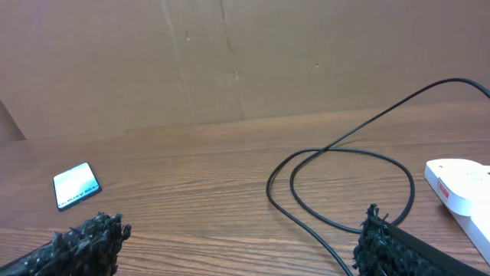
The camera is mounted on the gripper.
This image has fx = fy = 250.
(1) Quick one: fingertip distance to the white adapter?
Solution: It measures 29.2 centimetres.
